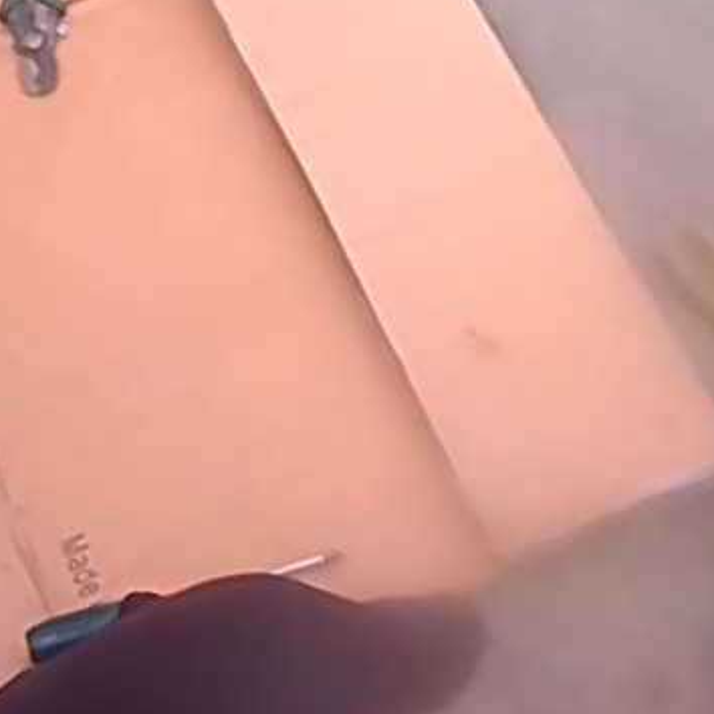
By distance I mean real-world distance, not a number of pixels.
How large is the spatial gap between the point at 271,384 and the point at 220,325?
0.200ft

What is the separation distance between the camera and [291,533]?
87.9 centimetres

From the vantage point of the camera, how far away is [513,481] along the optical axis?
87.2 cm

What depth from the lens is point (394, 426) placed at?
0.905 metres

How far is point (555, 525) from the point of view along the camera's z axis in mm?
863

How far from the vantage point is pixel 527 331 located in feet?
3.020

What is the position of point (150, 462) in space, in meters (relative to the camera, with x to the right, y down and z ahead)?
(-0.151, 0.078, 0.903)

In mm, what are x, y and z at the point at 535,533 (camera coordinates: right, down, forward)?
(120, 121, 860)

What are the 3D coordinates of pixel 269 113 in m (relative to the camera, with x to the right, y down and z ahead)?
(-0.070, -0.189, 0.992)

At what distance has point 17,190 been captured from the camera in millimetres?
978

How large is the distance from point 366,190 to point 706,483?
329 mm

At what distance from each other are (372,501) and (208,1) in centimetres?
43.3

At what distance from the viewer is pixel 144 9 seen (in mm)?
1026

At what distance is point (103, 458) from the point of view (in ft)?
2.957

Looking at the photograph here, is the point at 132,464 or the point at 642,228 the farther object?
the point at 642,228

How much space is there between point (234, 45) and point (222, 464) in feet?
1.123

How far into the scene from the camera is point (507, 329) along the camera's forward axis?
3.032ft

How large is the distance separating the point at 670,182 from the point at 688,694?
395 mm

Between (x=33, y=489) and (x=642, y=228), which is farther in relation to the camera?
(x=642, y=228)

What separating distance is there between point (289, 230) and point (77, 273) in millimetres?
165
